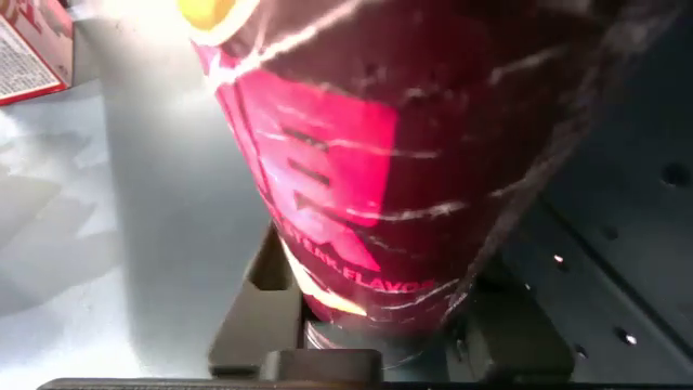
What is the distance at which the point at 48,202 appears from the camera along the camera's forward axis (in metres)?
0.210

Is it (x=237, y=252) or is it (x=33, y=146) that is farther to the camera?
(x=33, y=146)

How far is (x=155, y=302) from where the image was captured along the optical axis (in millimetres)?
174

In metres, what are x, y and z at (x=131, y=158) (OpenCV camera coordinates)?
(-0.138, -0.023, 0.227)

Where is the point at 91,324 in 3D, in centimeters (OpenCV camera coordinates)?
(-12.3, 6.3, 16.9)

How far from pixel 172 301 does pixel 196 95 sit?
0.151m

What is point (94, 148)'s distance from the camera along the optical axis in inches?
9.15

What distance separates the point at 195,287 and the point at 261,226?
0.045 meters

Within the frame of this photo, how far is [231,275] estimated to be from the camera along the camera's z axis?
7.12 inches

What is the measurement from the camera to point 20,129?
9.61 inches

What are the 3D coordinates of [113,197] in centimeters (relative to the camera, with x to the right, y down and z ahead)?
(-14.0, 0.2, 21.1)

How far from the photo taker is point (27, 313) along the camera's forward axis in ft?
0.570

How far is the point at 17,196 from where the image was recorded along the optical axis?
213 mm

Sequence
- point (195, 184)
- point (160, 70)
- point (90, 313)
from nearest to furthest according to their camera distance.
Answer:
1. point (90, 313)
2. point (195, 184)
3. point (160, 70)

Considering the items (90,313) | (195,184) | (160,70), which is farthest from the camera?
(160,70)

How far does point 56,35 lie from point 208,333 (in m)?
0.263

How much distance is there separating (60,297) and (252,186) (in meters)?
0.111

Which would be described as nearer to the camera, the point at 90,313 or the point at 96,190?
the point at 90,313

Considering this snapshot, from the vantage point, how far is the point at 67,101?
0.258m

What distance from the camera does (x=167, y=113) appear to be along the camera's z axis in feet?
0.815

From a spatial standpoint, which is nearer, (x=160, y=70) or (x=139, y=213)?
(x=139, y=213)

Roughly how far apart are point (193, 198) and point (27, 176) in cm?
11.3

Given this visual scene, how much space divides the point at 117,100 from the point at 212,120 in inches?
3.13
